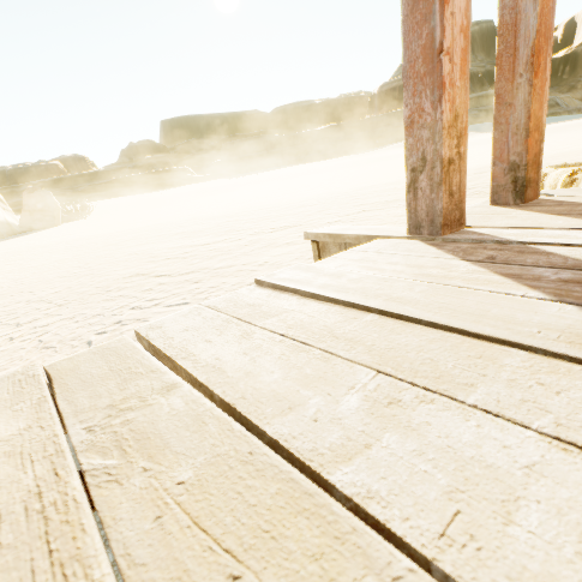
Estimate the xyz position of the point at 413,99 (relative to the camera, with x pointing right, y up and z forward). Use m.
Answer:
(0.47, 0.74, 1.58)

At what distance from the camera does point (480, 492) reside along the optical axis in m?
0.43

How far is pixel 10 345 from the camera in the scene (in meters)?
2.55

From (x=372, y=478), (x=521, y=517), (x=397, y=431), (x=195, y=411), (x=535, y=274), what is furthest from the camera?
(x=535, y=274)

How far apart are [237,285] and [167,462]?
2559mm

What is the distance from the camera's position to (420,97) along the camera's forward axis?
5.11 feet

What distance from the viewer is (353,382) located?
2.25ft

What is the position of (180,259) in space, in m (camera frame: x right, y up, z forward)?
(-1.30, 0.35, 4.55)

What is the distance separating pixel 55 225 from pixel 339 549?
1999cm

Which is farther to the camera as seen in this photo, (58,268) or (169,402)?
(58,268)

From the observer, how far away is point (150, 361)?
923 millimetres

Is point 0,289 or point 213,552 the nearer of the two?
point 213,552

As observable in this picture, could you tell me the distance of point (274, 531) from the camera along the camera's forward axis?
0.42m

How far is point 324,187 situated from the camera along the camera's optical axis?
39.6 feet

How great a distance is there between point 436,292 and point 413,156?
0.83 meters

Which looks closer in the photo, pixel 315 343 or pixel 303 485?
pixel 303 485

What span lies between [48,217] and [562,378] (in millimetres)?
20113

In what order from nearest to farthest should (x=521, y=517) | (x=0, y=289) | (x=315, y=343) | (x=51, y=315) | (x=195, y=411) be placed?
(x=521, y=517), (x=195, y=411), (x=315, y=343), (x=51, y=315), (x=0, y=289)

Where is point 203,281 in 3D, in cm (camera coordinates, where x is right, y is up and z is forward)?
(-77, 7, 338)

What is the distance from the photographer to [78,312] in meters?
3.06

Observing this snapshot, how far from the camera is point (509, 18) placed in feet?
6.19

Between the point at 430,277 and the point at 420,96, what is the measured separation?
800mm

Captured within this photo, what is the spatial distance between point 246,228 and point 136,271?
2292mm
